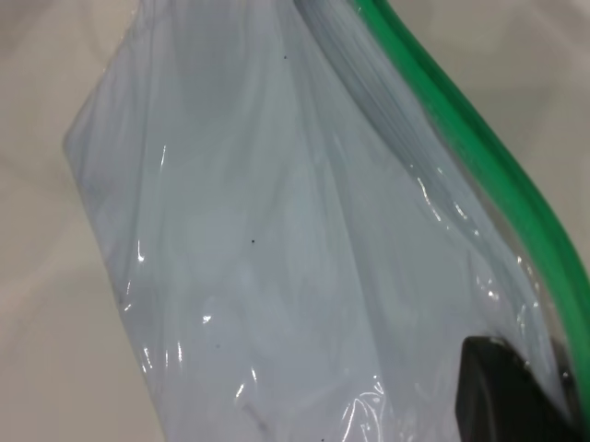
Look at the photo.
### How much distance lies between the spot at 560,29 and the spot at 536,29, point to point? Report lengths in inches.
0.4 in.

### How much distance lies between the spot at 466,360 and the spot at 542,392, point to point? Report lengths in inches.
0.8 in.

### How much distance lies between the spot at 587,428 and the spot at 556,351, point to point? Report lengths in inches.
0.7 in.

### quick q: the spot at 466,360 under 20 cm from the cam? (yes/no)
Yes.

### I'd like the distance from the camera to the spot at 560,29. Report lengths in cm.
23.6 cm.

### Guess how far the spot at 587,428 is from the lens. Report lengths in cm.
10.6 cm.

